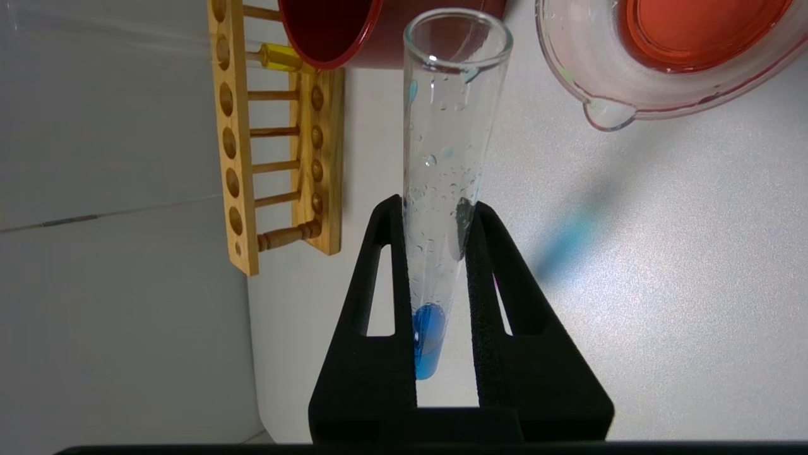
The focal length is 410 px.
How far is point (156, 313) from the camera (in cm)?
50.7
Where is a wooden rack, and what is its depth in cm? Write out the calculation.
Pixel: (312, 95)
Endpoints: (219, 138), (342, 128)
Apparent size = sqrt((342 - 219)^2 + (138 - 128)^2) = 123 px
True size ≈ 9.2 cm
Distance from the camera = focal length * true size / apparent size = 410 * 9.2 / 123 = 30.7 cm
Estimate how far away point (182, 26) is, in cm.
42.3
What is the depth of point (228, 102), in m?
0.282
